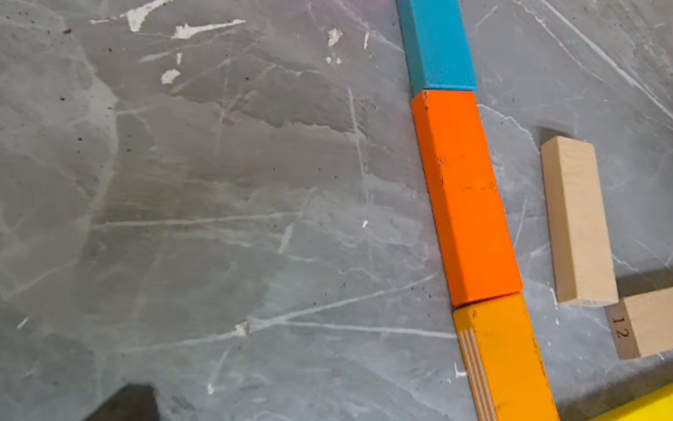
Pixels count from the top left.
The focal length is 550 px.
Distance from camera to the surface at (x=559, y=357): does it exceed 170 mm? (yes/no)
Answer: yes
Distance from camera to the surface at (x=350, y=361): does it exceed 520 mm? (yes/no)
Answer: no
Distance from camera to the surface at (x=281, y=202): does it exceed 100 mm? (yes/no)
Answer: yes
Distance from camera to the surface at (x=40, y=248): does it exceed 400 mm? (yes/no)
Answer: no
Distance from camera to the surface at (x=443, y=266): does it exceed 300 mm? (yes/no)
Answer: no
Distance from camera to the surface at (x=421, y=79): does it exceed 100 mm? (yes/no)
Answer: yes
